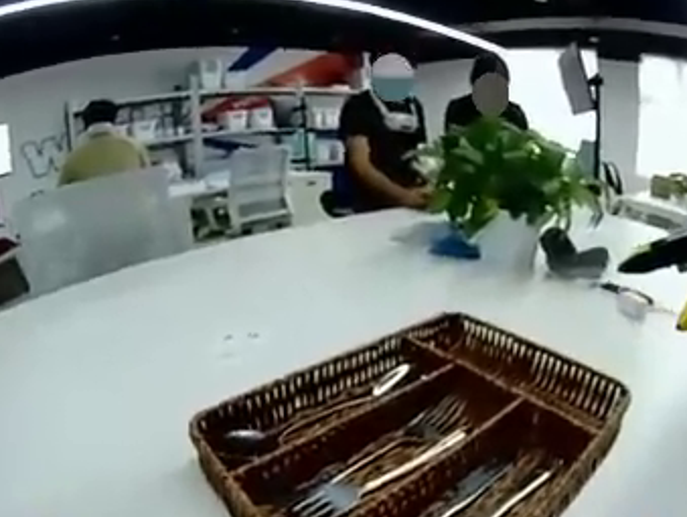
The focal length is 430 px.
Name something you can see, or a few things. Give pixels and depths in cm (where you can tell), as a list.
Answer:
- potted plant (507,185): 77.6 cm
- spoons (325,412)
- wicker tray (558,392): 40.9 cm
- white bench (102,408): 41.6 cm
- forks (333,495): 28.6 cm

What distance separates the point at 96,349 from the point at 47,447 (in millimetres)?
241

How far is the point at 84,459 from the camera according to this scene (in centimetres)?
33.0

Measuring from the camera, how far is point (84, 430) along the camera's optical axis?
0.373 metres

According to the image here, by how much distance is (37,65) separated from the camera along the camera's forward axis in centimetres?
362.3

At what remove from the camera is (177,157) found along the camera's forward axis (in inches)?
190.88

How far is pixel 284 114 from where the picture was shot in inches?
161.37

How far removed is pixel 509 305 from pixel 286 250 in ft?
1.866

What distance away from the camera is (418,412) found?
0.386 metres

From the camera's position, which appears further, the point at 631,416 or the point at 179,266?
the point at 179,266

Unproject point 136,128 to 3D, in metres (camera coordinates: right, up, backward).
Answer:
(-2.355, 1.649, -4.491)

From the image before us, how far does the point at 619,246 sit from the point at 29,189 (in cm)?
516.3

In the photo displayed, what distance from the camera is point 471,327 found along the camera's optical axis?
19.96 inches

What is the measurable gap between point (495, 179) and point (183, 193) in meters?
2.577

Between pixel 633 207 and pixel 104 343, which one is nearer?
pixel 104 343

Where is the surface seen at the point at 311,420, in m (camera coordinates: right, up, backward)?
(-0.031, -0.154, -0.387)

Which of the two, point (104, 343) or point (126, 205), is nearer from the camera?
point (104, 343)

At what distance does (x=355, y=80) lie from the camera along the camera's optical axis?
19.501 feet
